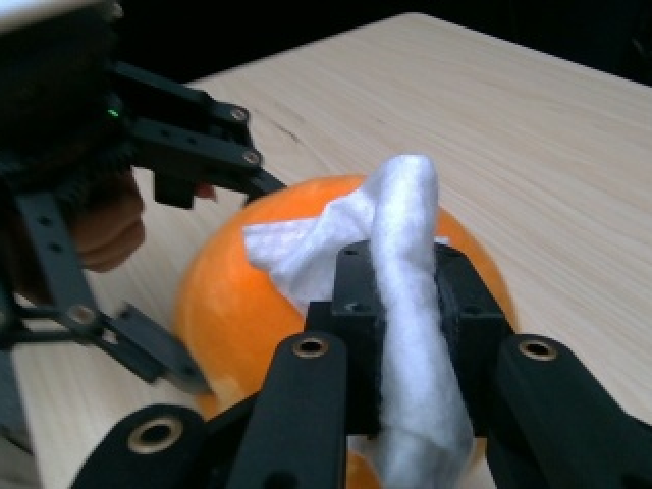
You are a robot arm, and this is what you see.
Operator: Estimate depth: point column 386, row 379. No need to be exact. Say it as you would aloud.
Robot: eight centimetres
Operator: Tell me the distance between the camera and the white wipe @ column 402, row 265. No need to be exact. Say it as you would aloud.
Robot: nine centimetres
Operator: What depth does the camera see point column 598, row 337 at? No need to be exact. Say it as you would aloud.
Robot: twenty-four centimetres
Operator: What's the camera depth reading for point column 172, row 196? No need to be exact. Say it as you would aloud.
Robot: twenty-one centimetres
